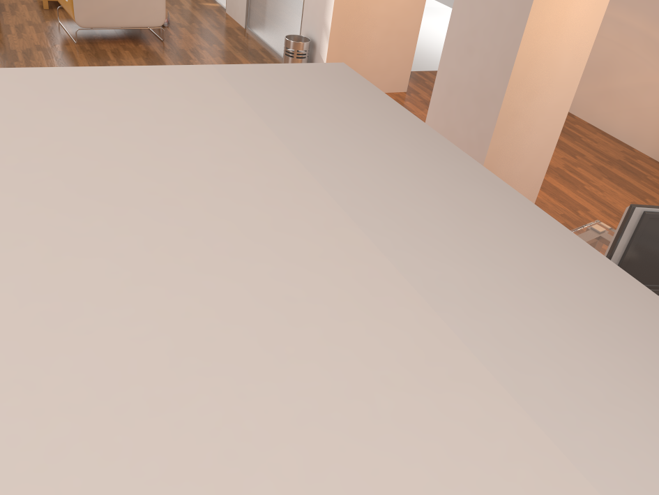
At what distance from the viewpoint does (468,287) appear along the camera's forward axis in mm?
254

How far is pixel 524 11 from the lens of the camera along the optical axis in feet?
11.8

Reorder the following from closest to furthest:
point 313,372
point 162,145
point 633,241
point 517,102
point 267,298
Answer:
point 313,372 → point 267,298 → point 162,145 → point 633,241 → point 517,102

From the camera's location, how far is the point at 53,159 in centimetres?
29

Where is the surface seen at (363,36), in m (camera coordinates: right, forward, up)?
(0.33, 5.85, 2.00)

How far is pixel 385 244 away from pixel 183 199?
0.31 ft

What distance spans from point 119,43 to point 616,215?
5063 millimetres

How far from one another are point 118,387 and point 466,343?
0.12 m

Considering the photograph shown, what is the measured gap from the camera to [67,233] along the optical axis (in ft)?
0.81

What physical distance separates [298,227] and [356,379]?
91 millimetres

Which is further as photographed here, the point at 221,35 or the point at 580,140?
the point at 221,35

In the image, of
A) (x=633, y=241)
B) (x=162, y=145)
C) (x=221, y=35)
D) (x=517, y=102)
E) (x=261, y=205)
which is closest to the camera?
(x=261, y=205)

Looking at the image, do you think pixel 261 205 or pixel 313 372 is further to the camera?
pixel 261 205

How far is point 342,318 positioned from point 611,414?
10 cm

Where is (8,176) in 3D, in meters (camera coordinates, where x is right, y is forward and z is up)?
(-0.14, 0.28, 0.03)

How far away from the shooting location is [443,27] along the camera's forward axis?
41.7ft

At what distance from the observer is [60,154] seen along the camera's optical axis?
299 millimetres

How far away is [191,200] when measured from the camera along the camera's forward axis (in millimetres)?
281

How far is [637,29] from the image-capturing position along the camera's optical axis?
19.0ft

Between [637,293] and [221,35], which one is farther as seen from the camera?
[221,35]

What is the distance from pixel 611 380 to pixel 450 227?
0.34ft

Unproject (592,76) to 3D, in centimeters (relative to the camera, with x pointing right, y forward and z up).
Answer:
(271, 632, 176)

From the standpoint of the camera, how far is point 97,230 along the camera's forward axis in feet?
0.83
